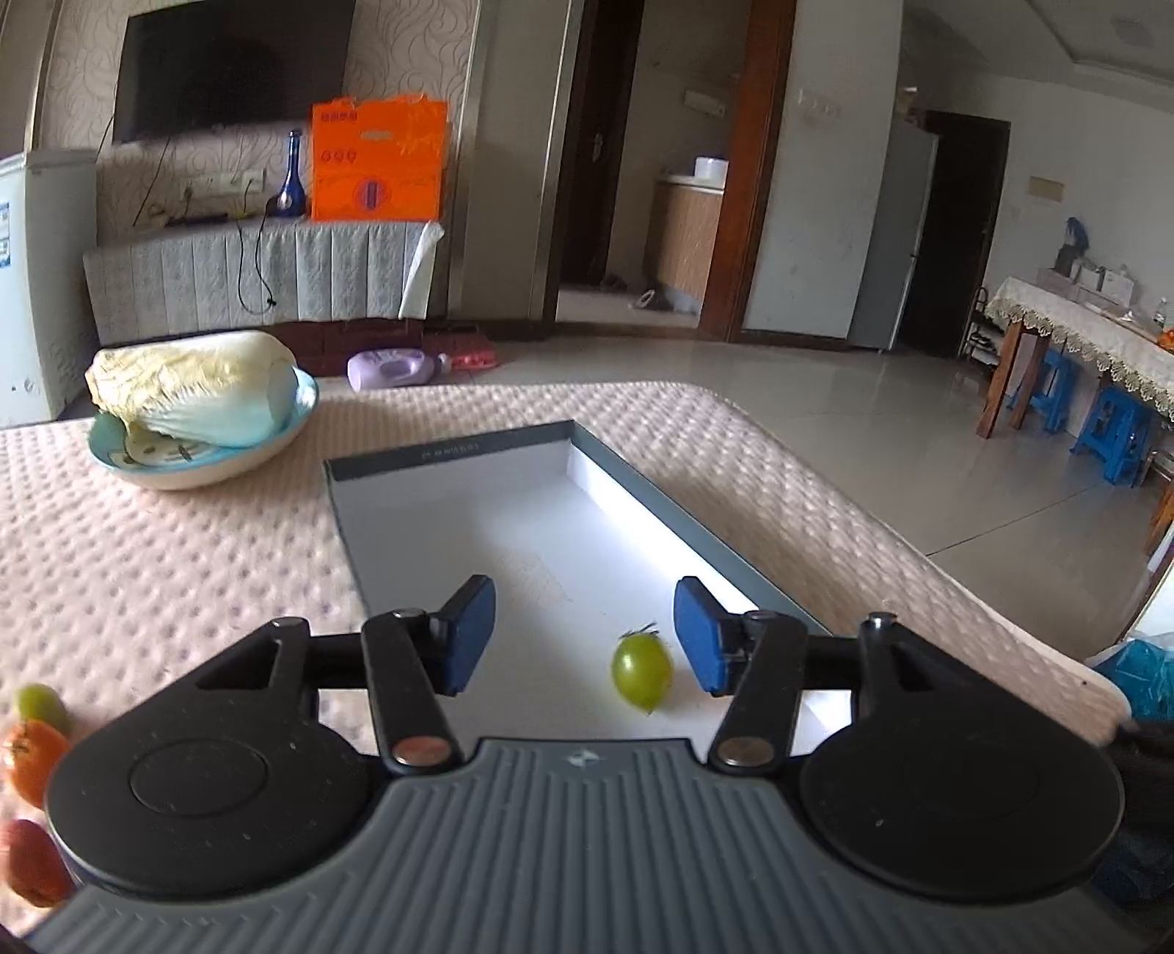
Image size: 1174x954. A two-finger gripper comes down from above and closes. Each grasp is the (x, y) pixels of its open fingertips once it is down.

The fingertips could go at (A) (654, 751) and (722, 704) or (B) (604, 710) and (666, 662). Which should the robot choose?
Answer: B

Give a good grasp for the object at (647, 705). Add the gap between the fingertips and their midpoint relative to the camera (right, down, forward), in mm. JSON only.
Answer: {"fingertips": [[624, 735], [661, 646]], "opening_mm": 56, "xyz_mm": [26, 100, 226]}

